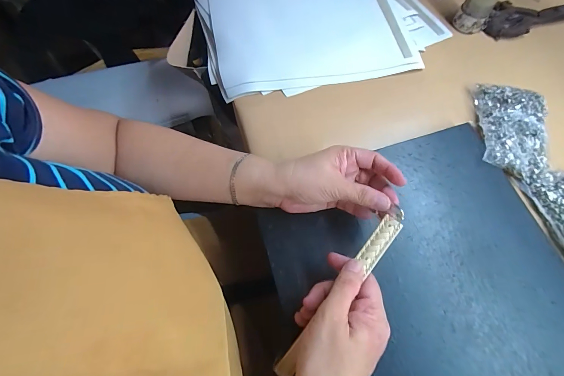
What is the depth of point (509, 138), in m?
0.38
